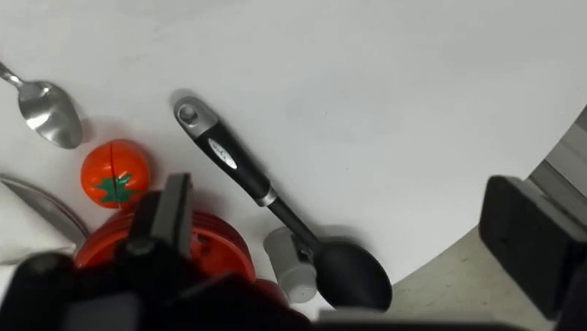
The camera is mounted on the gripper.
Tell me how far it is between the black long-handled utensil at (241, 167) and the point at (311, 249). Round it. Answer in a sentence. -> The distance from the black long-handled utensil at (241, 167) to the point at (311, 249) is 13cm.
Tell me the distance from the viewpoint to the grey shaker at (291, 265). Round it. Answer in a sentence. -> Relative to the camera, the grey shaker at (291, 265) sits at a depth of 52cm.
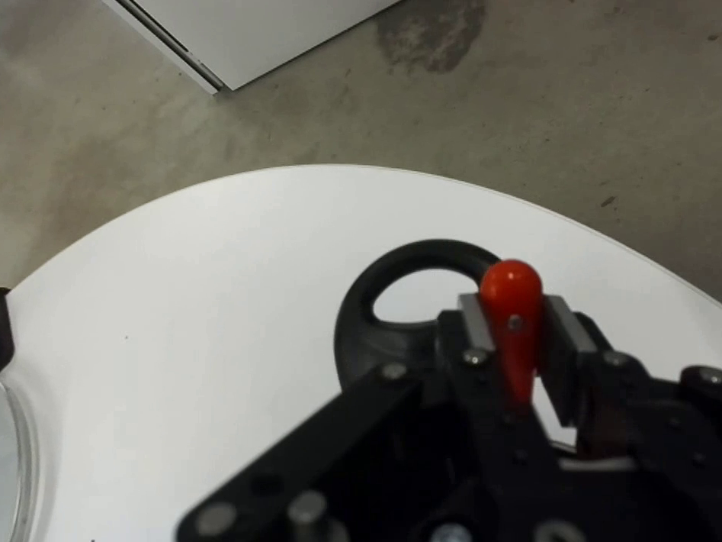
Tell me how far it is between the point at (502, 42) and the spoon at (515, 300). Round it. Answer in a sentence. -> The distance from the point at (502, 42) to the spoon at (515, 300) is 125cm.
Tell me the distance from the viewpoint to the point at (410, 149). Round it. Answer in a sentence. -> Relative to the camera, the point at (410, 149) sits at a depth of 128cm.
